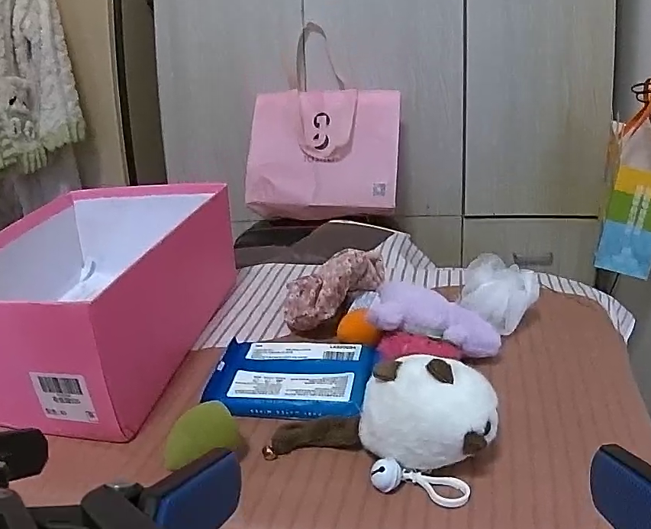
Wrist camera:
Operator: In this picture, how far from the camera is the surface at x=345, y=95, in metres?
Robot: approx. 1.153 metres
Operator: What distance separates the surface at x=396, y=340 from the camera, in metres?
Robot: approx. 0.410 metres
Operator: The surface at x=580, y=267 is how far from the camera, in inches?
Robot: approx. 51.8 inches
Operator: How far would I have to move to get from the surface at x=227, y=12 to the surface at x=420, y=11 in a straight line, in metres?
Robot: approx. 0.422 metres
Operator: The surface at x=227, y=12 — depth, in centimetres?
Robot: approx. 118.1 centimetres
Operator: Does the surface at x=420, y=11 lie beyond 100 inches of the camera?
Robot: nope
